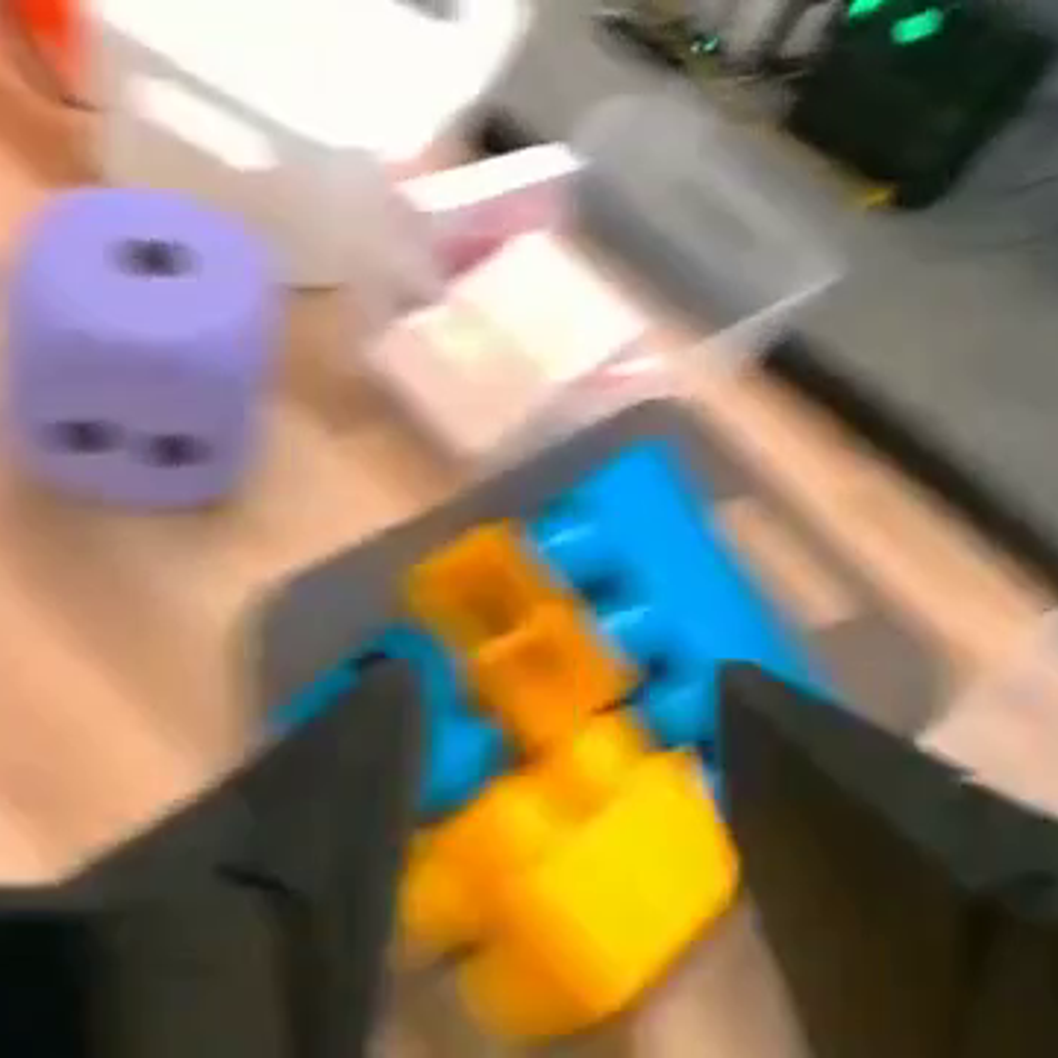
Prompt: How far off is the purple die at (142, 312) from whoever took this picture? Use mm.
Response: 282 millimetres, roughly.

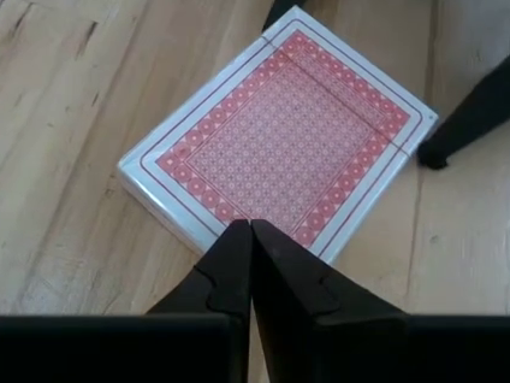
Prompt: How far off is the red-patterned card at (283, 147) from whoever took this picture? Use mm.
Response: 124 millimetres, roughly.

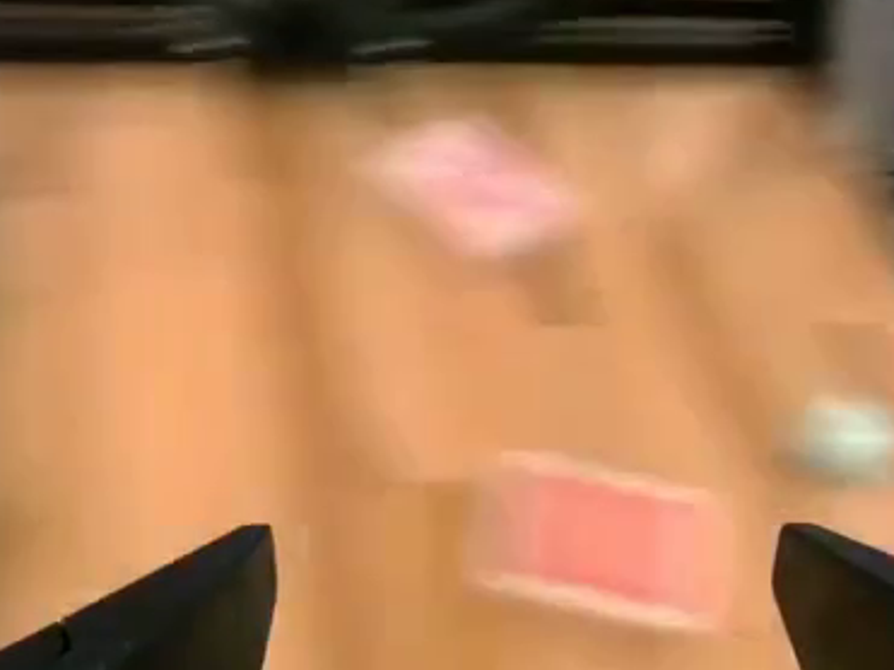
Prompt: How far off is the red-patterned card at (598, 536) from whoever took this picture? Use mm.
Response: 345 millimetres, roughly.

